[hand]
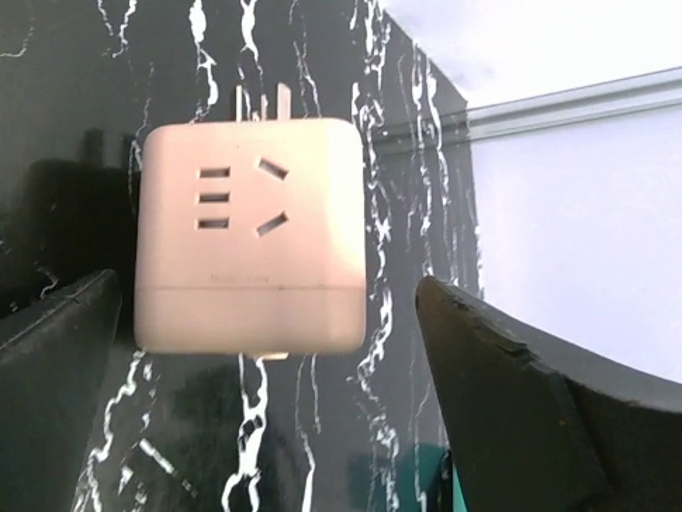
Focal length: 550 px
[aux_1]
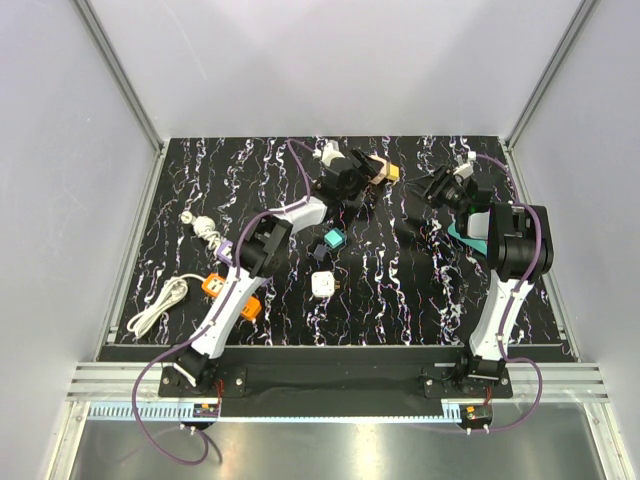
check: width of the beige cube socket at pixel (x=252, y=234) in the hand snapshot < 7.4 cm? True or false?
true
